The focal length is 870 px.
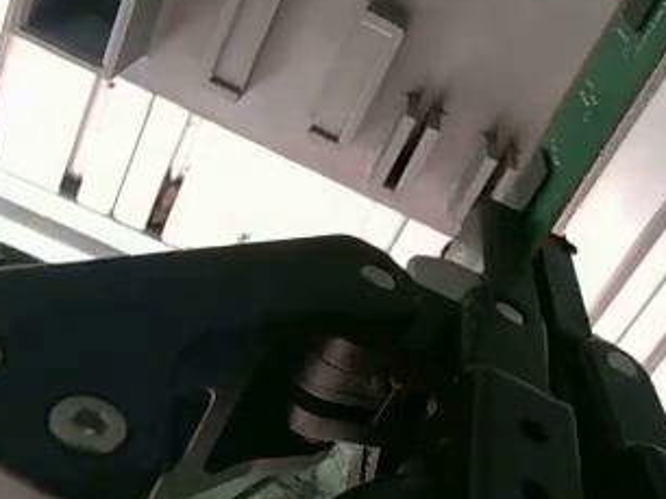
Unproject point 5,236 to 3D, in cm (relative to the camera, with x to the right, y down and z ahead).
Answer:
(-14.7, -0.5, 41.9)

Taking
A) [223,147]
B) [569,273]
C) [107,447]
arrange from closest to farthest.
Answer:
[107,447] → [569,273] → [223,147]

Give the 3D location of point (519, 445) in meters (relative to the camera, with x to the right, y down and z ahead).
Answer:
(0.020, 0.021, 0.089)

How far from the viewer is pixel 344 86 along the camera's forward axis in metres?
0.347

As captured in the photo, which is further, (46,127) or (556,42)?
(46,127)

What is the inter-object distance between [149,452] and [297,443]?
39 mm

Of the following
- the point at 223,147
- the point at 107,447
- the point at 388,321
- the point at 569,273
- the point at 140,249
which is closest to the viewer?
the point at 107,447

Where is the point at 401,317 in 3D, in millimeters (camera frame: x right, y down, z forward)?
(9, 9, 113)

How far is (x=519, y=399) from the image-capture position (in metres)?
0.097

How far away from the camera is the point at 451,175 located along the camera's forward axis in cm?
36.4

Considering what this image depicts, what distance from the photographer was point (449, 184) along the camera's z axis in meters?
0.366

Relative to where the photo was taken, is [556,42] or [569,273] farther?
[556,42]

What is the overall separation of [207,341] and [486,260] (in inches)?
2.34

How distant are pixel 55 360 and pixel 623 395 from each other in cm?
7.6

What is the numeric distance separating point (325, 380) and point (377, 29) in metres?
0.242

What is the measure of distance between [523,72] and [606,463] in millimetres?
258

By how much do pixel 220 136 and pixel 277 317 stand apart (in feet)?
0.945

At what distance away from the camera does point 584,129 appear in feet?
0.511

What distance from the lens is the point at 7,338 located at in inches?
3.29

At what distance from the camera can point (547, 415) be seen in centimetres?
9.7

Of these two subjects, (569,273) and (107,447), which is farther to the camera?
(569,273)

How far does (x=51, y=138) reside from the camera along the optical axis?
0.395m

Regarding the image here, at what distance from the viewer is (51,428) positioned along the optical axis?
3.01 inches
